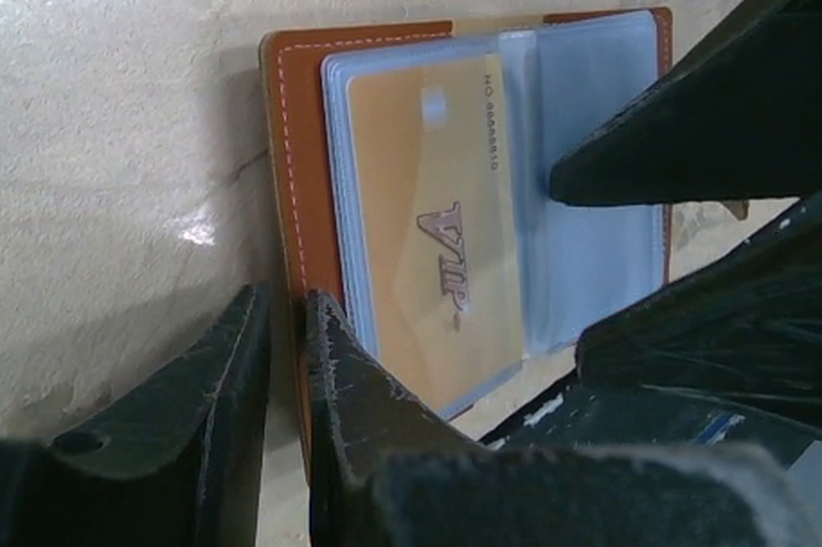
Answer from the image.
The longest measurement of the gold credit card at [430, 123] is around 3.4 inches.
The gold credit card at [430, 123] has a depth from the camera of 6.5 inches.
